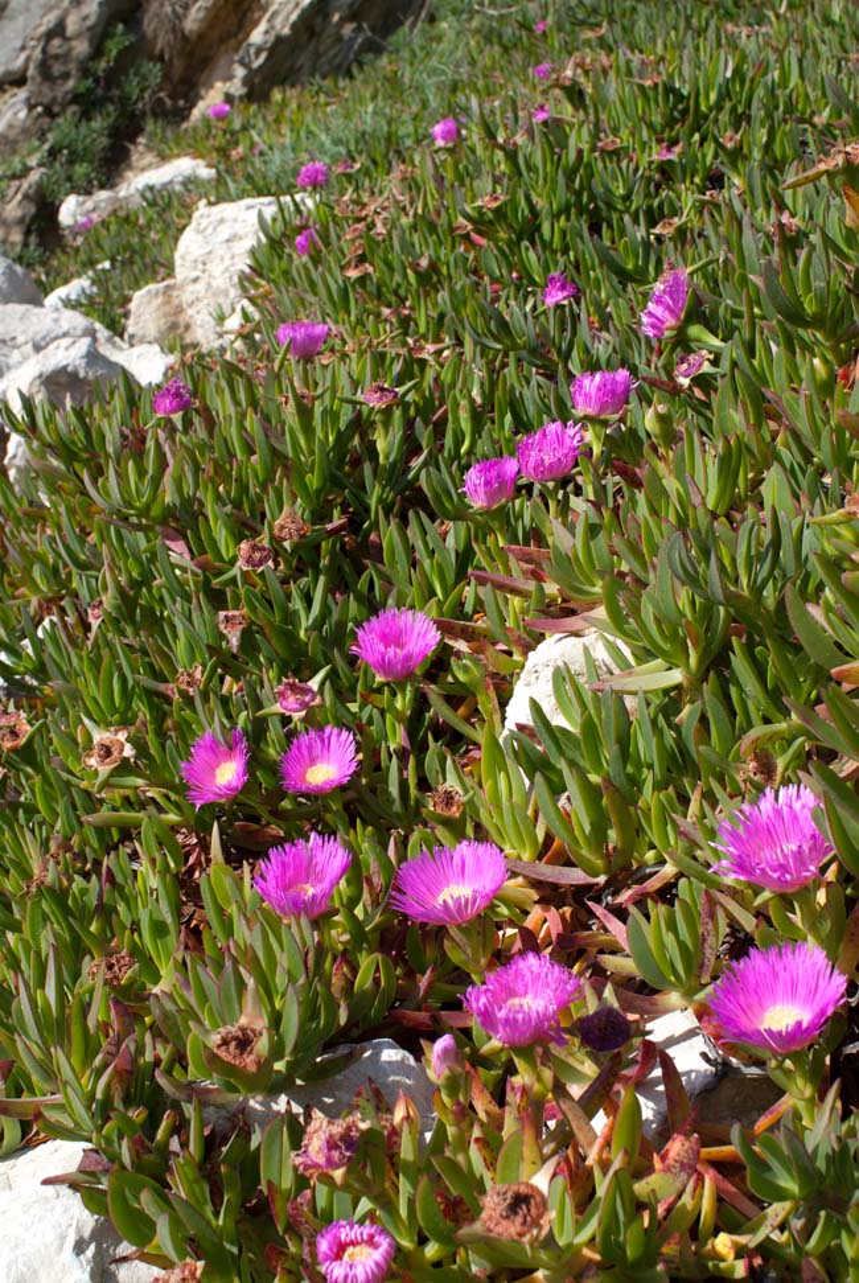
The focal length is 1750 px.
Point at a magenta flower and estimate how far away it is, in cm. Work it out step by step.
Pixel: (777, 998)
Edges: (715, 1019), (845, 975)
Size in the image = sqrt((845 - 715)**2 + (1019 - 975)**2) = 137 px
Physical size ~ 8.5 cm
Depth = focal length * physical size / size in the image = 1750 * 8.5 / 137 = 108.6 cm
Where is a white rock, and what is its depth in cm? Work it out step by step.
Pixel: (135, 189)
Edges: (57, 217), (209, 165)
Size in the image = sqrt((209 - 57)**2 + (217 - 165)**2) = 161 px
Physical size ~ 30.7 cm
Depth = focal length * physical size / size in the image = 1750 * 30.7 / 161 = 333.7 cm
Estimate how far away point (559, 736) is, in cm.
121.7
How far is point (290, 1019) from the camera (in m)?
1.145
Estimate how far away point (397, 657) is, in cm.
127.5
